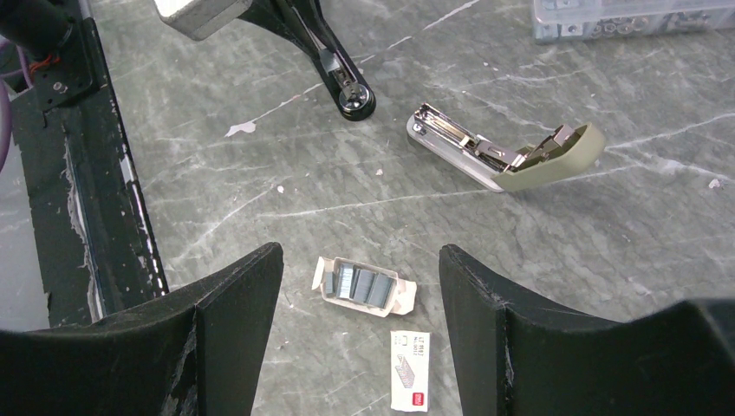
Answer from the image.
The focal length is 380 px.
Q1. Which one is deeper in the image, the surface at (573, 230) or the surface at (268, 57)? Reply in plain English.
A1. I'd go with the surface at (268, 57).

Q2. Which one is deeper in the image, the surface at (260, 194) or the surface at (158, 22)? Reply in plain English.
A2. I'd go with the surface at (158, 22).

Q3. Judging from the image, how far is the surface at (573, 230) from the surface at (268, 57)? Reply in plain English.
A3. ~343 mm

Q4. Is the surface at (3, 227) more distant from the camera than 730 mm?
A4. no

